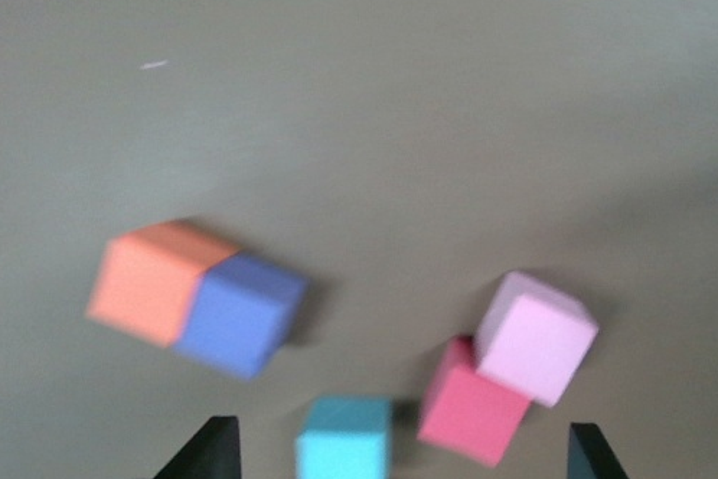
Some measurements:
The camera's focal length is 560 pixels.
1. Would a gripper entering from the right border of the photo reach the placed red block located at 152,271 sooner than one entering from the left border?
No
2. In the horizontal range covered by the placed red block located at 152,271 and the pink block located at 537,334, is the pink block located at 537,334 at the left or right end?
Right
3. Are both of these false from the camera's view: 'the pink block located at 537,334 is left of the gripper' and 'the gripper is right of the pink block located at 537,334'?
Yes
